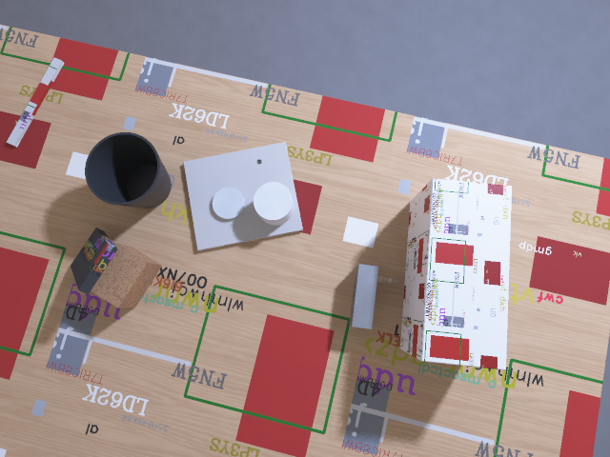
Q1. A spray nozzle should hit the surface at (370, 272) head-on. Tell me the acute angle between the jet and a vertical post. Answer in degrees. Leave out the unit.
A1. 0

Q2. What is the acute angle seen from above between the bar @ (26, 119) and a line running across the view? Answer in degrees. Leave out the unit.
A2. 66

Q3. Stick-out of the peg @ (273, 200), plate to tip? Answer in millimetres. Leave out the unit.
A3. 39

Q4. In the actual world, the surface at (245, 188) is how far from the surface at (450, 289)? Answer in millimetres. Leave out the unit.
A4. 292

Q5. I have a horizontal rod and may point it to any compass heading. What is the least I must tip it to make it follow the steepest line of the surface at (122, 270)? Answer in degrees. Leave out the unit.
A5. 0

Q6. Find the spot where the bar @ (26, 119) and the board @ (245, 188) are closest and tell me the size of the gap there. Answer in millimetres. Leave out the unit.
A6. 226

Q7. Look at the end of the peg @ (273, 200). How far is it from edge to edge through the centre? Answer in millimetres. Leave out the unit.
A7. 49

